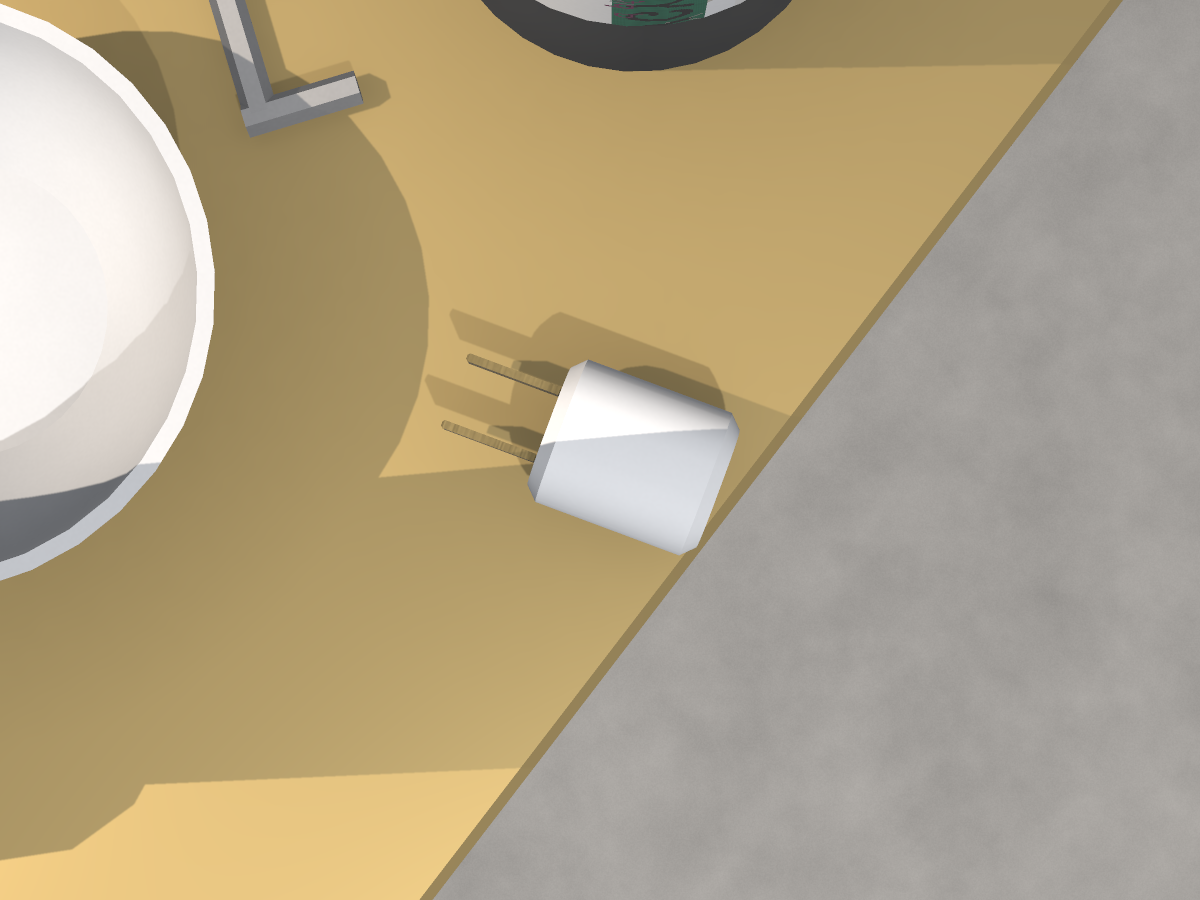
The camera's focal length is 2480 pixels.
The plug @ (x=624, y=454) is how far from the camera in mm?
around 434 mm
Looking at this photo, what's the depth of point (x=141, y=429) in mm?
around 436 mm
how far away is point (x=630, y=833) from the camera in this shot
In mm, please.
around 1234 mm
